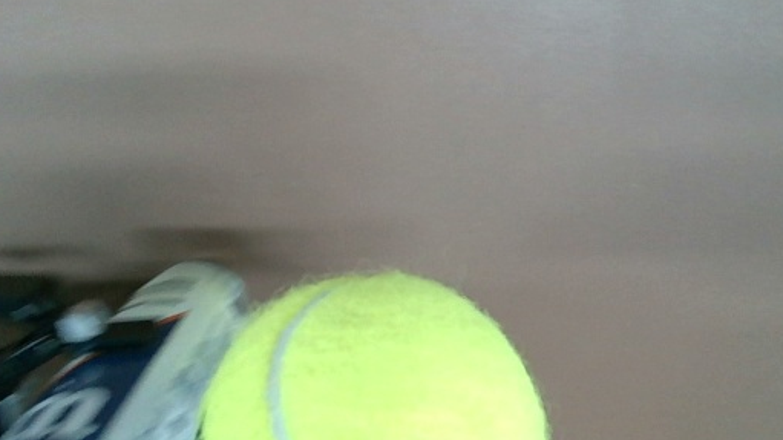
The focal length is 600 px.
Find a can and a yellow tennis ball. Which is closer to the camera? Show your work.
Can: at (111, 425), depth ≈ 23.1 cm
Yellow tennis ball: at (374, 437), depth ≈ 10.0 cm
Depths: 10.0 < 23.1
Closer to the camera: yellow tennis ball
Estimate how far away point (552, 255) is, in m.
0.42
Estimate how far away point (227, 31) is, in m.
0.35
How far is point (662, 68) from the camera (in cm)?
38.6
